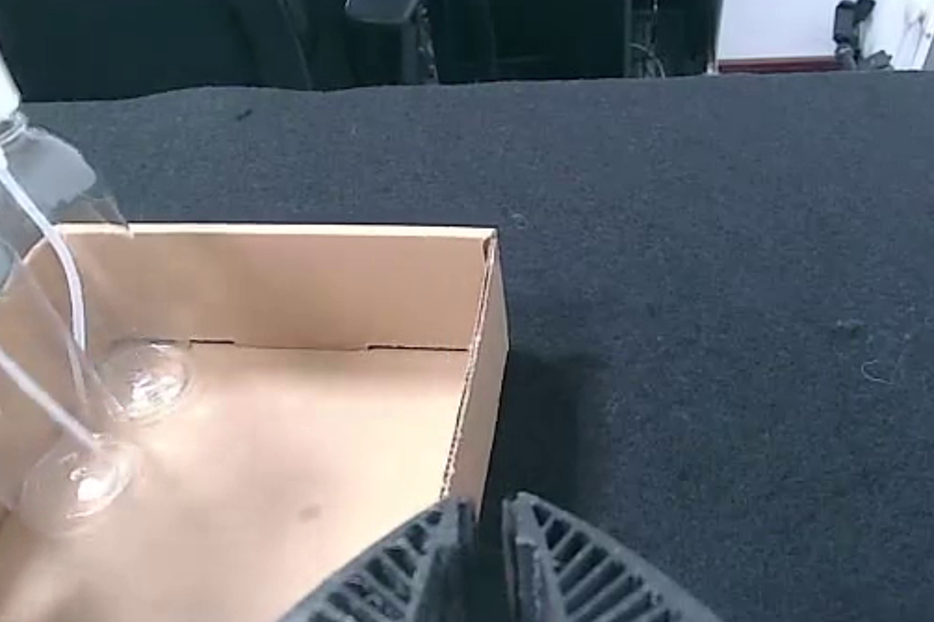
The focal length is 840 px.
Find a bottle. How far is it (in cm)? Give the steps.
Location: (26, 182)
Edge pixels: (9, 246), (97, 177)
Size in pixels = sqrt((97 - 9)**2 + (246 - 177)**2) = 112 px
Real size ~ 2.9 cm
Depth = focal length * real size / size in pixels = 840 * 2.9 / 112 = 21.8 cm
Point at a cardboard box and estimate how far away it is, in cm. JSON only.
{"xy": [350, 349], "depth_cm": 26.9}
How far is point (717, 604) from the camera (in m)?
0.222
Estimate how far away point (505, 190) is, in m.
0.343
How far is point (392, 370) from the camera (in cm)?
26.2
